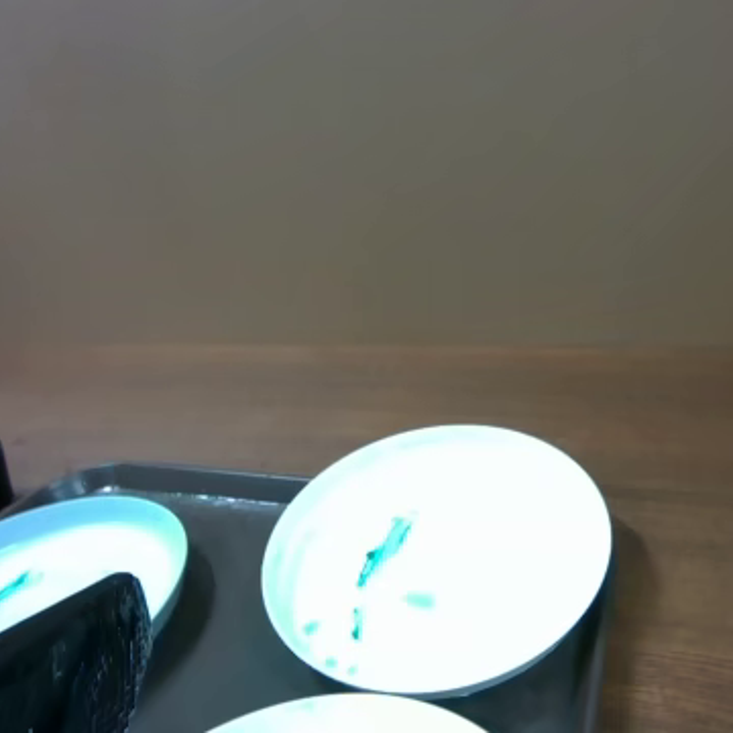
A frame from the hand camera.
Query: Tell me how much farther the gripper must advance to line up with the round white shallow plate at (438, 552). No need to be exact. Tell me briefly.
Result: Still 22 cm.
Query: what is distance of the large dark grey-green rectangular tray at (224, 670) to the camera
No need to be exact. Tell me briefly.
Result: Somewhere near 32 cm.
Query: In order to align with the round white shallow plate at (438, 552), should the arm translate left or right? Answer in a sentence.
Result: I'd say left.
Query: Please tell me if, in the camera image, the end effector must shift up or down to be aimed at the large dark grey-green rectangular tray. Tell me briefly.
Result: Needs to go down.
Query: gripper to the large dark grey-green rectangular tray: go left or go right? Answer in a sentence.
Result: The answer is left.
